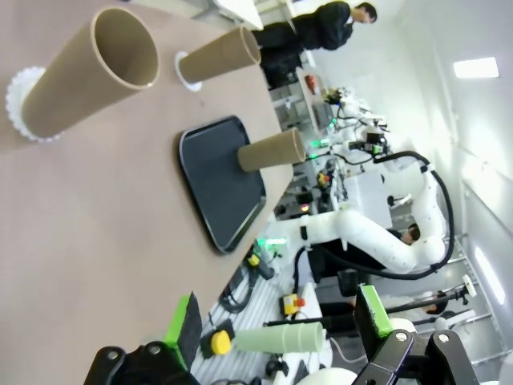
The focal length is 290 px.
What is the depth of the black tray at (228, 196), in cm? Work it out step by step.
Actual size: about 25.9 cm
Edges: (205, 126), (242, 235)
Size in pixels = sqrt((242 - 205)^2 + (235 - 126)^2) = 115 px
Distance from the camera = focal length * actual size / size in pixels = 290 * 25.9 / 115 = 65.3 cm
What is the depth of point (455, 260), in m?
3.38
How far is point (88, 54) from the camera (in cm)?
18.0
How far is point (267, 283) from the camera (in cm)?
110.5
